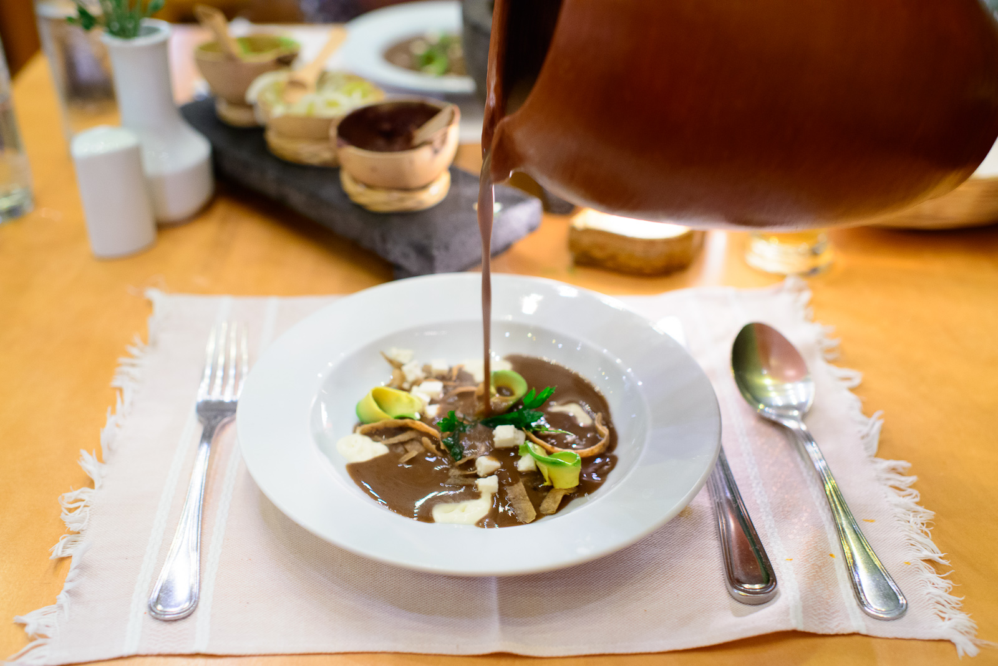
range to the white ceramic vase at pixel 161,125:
66.5cm
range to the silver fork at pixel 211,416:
48.3cm
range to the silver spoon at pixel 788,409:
49.2cm
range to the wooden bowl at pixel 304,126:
66.7cm
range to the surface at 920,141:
33.5cm
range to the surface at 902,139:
33.3cm
